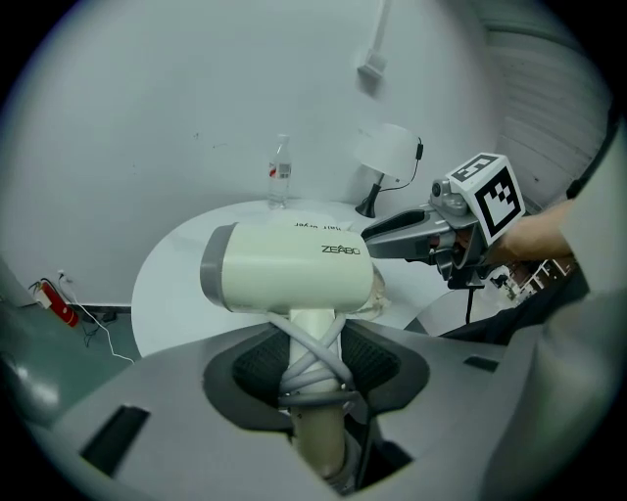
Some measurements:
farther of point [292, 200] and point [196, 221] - Point [292, 200]
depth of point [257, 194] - 50.6 cm
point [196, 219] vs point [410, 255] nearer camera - Point [410, 255]
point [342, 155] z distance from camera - 52.6 cm
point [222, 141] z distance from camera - 35.4 cm
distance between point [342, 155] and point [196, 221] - 56.3 cm
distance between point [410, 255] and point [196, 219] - 49.3 cm
